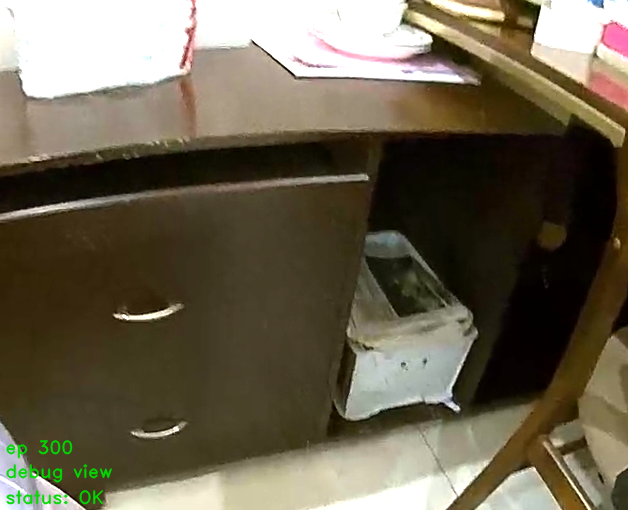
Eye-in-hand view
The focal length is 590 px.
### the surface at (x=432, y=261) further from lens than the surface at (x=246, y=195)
yes

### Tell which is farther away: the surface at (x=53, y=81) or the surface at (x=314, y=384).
surface at (x=314, y=384)

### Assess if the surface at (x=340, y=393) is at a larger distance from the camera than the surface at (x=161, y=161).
yes

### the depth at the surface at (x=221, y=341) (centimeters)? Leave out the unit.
79.5

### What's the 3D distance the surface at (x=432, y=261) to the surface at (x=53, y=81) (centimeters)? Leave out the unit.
78.3

